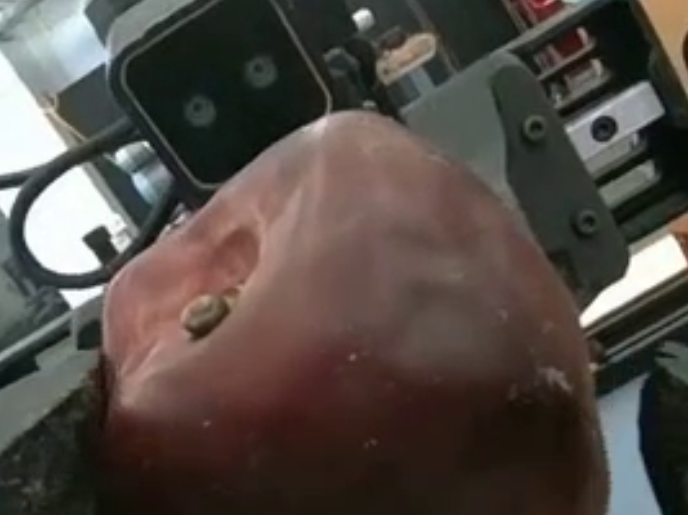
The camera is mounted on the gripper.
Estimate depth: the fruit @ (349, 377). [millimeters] Its depth is about 85 millimeters.
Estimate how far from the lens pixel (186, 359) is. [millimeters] Estimated at 92 millimeters.
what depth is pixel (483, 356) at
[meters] It's roughly 0.086 meters from the lens.
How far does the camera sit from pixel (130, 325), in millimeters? It's about 103 millimeters away.
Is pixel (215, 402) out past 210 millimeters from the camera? No
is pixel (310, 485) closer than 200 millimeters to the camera Yes
